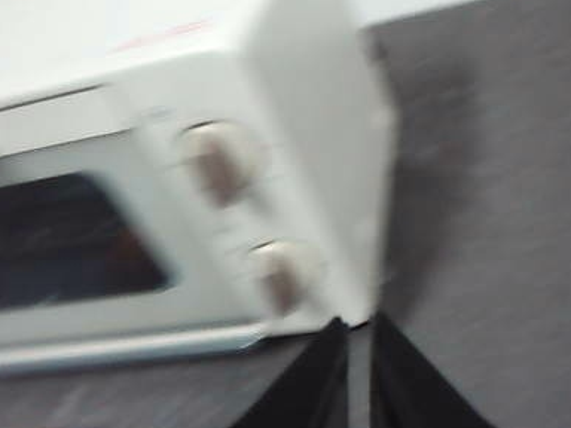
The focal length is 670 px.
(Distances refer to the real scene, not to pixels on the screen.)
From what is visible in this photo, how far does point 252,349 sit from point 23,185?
0.542ft

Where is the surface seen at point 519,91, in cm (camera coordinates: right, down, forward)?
(19.4, -10.2, 53.7)

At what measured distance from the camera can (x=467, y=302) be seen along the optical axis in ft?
1.277

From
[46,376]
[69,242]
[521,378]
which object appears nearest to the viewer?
[521,378]

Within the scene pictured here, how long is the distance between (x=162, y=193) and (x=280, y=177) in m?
0.062

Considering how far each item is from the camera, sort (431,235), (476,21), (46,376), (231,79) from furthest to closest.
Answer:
1. (476,21)
2. (46,376)
3. (431,235)
4. (231,79)

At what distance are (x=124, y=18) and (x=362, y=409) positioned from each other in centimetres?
23.6

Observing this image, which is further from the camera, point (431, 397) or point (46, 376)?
point (46, 376)

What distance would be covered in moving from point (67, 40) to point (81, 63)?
0.129 ft

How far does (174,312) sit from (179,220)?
76mm

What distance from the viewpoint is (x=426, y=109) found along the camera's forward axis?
56.6 centimetres

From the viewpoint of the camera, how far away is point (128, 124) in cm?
30.5

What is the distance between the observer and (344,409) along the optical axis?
0.110 metres

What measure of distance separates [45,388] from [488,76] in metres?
0.421

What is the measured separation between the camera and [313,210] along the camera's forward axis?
320 mm

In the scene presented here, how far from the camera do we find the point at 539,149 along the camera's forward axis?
47.0cm

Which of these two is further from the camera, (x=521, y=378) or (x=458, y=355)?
(x=458, y=355)

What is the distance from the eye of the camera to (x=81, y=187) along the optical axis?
0.349 m

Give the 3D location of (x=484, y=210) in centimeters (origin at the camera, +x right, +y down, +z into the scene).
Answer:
(13.4, -0.2, 44.3)

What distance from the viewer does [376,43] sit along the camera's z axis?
2.270 ft

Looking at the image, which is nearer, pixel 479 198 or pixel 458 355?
pixel 458 355

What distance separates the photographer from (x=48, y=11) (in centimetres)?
40.1

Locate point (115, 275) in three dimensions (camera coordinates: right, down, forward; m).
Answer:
(-0.094, 0.034, 0.388)
